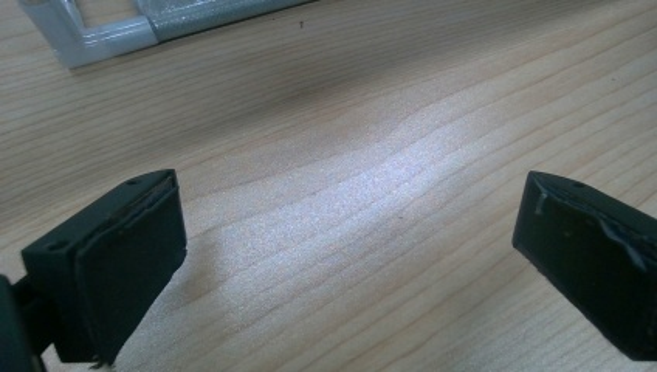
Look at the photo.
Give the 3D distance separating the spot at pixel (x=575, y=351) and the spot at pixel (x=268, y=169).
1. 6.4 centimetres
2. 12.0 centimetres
2. 12.0 centimetres
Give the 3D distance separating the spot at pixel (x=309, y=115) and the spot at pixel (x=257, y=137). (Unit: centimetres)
2.2 centimetres
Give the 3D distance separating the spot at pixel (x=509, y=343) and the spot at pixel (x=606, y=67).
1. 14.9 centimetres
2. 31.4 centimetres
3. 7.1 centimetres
1. 14.9 centimetres
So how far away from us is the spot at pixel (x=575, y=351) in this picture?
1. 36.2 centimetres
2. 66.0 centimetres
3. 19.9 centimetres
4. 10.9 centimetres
4. 10.9 centimetres
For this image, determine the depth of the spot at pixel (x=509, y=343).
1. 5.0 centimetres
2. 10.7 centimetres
2. 10.7 centimetres
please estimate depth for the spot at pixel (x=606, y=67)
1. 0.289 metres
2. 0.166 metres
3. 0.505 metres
2. 0.166 metres
